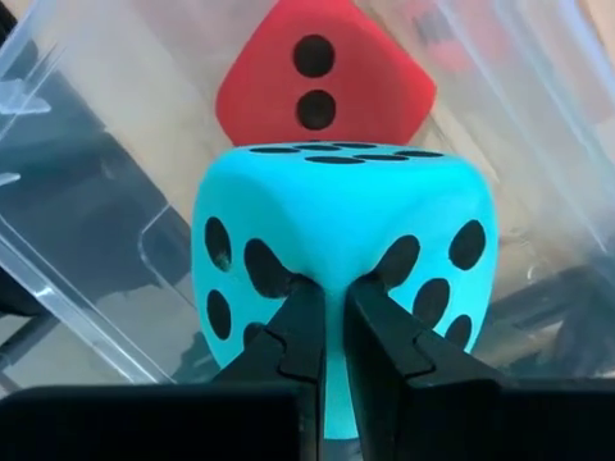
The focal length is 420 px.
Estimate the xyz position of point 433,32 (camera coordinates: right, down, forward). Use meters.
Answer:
(0.070, -0.110, 0.231)

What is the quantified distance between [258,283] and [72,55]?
0.234 meters

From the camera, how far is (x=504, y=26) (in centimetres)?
22.6

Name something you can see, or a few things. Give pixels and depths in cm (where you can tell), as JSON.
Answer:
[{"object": "pink-red die", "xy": [322, 77]}, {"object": "teal black-dotted die", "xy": [341, 243], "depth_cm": 10.1}]

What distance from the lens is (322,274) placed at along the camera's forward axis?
10.0 centimetres

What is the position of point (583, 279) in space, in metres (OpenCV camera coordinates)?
(0.185, 0.033, 0.281)

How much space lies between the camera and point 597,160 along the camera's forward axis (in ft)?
0.817

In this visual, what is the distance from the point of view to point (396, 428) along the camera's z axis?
62mm

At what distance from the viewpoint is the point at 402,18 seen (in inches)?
9.07

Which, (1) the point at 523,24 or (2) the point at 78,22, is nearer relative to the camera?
(1) the point at 523,24

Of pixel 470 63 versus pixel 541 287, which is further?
pixel 541 287

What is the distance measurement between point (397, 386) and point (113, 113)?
27.5 cm

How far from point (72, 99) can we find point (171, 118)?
0.069 m

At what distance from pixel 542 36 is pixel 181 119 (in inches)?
8.55

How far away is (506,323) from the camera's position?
30.1 cm

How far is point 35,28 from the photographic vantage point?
0.257m

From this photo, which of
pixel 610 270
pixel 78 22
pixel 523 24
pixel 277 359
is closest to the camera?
pixel 277 359

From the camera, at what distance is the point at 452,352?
0.218ft
